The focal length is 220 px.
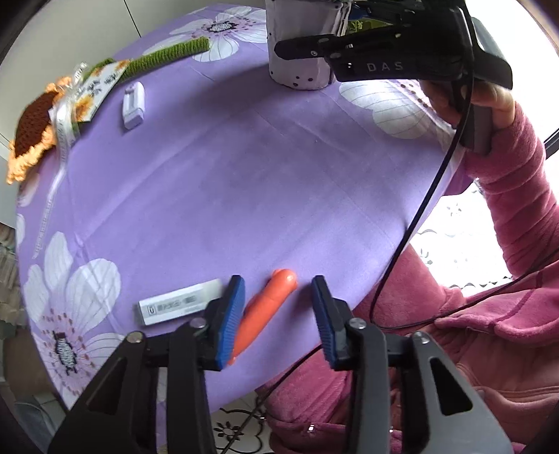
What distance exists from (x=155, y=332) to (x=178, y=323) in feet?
0.070

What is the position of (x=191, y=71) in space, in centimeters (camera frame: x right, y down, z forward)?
(-10.4, -18.4, 19.3)

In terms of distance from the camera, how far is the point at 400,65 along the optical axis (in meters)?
0.081

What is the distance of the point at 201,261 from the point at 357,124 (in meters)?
0.161

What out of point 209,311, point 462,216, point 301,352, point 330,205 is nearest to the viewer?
point 209,311

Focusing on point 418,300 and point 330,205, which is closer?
point 330,205

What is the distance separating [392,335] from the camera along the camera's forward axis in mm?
73

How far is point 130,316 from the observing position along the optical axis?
0.121 m

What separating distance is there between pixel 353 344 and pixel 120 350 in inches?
3.48

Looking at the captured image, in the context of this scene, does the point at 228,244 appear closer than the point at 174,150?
Yes

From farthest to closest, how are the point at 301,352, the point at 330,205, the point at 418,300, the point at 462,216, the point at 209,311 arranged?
1. the point at 462,216
2. the point at 418,300
3. the point at 330,205
4. the point at 301,352
5. the point at 209,311

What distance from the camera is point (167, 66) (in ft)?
0.662

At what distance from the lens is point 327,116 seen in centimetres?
16.4

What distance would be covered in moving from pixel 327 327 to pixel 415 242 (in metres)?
0.747

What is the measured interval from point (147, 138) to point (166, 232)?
0.331 ft

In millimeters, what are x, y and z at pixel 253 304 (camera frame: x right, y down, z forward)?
(-15, 44, 117)

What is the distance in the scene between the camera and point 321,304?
0.312 feet

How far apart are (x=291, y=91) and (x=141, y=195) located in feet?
0.522

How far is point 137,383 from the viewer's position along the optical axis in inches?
1.68

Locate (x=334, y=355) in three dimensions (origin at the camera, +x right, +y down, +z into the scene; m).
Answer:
(0.020, 0.046, 0.067)

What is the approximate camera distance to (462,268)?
0.623 metres

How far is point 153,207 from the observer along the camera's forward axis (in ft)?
0.472

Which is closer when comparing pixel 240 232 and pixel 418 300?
pixel 240 232
